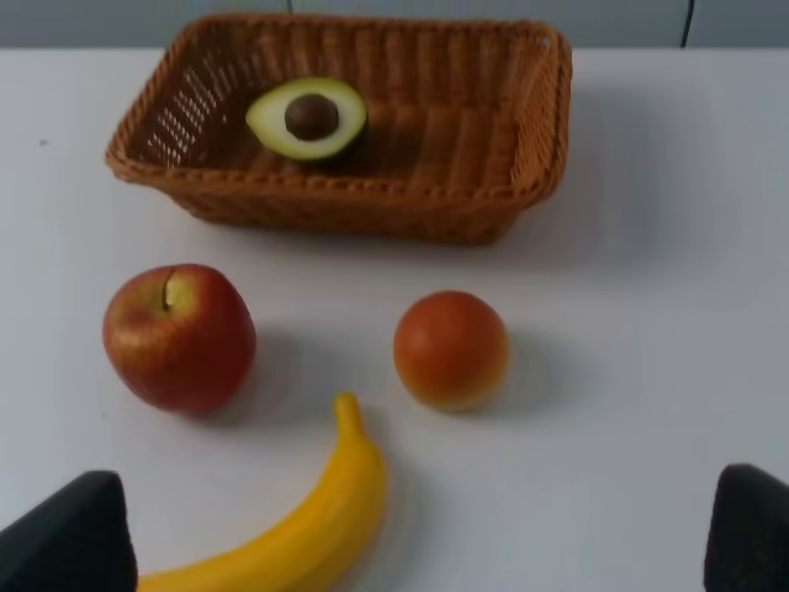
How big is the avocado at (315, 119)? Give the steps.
True span ≈ 9.0 cm
Opposite edges: (247, 119), (366, 119)
Apparent span = 366 - 247 = 119 px
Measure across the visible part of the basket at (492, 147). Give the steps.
True span ≈ 30.0 cm
Opposite edges: (119, 122), (567, 134)
Apparent span = √((567 - 119)² + (134 - 122)²) = 448 px
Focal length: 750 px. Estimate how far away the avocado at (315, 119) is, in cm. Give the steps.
Depth = focal length × true span / apparent span = 750 × 9.0 / 119 = 56.7 cm
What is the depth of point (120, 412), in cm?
44.4
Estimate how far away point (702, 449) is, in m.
0.407
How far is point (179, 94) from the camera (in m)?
0.568
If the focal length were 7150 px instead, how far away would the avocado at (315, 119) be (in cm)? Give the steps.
Depth = focal length × true span / apparent span = 7150 × 9.0 / 119 = 540.8 cm
